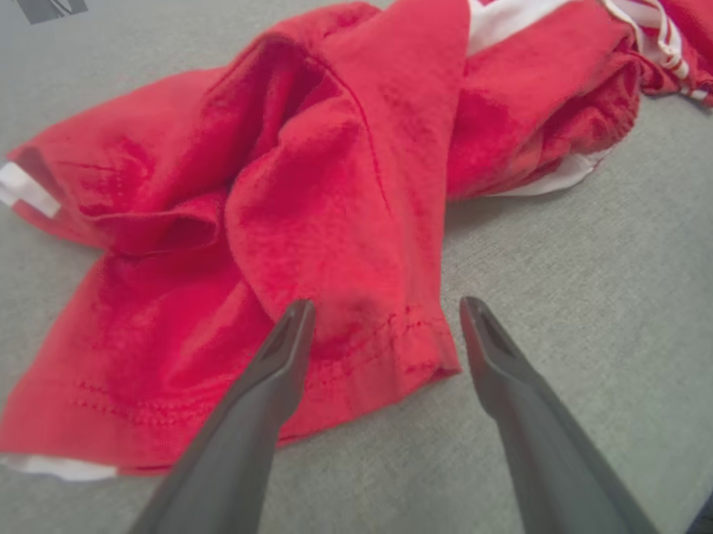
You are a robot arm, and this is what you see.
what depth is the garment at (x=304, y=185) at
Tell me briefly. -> 11.2 centimeters.
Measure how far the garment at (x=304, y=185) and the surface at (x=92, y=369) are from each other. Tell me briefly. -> Estimated: 8.3 centimeters.
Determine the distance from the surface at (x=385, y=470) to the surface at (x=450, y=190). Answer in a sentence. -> The distance is about 9.8 centimeters.
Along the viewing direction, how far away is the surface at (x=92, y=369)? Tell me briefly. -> Estimated at 11.2 centimeters.
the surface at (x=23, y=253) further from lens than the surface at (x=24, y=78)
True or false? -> false
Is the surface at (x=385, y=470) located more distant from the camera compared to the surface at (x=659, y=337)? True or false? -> false
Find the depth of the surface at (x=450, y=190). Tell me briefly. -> Approximately 12.8 centimeters.
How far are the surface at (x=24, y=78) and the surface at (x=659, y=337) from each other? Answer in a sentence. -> It comes to 34.7 centimeters.
